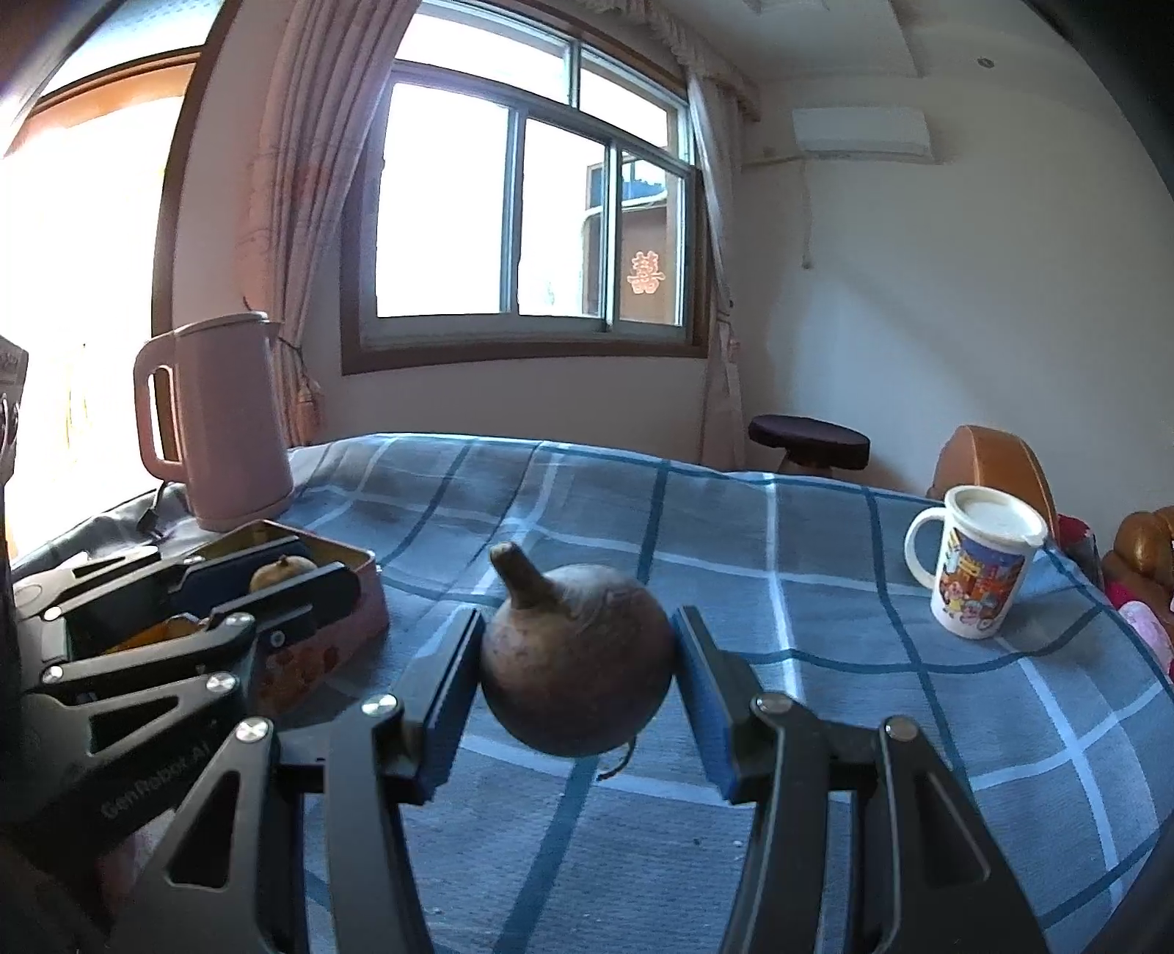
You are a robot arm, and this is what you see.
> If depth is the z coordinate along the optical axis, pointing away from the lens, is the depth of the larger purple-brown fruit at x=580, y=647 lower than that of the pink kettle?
Yes
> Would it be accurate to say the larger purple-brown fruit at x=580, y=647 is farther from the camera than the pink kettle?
No
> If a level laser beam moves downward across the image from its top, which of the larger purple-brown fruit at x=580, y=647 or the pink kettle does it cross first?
The pink kettle
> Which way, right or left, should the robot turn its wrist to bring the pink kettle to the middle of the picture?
Left
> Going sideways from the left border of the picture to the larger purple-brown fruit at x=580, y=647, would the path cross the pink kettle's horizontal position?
Yes
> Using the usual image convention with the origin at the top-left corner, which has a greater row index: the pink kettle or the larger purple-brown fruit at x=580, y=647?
The larger purple-brown fruit
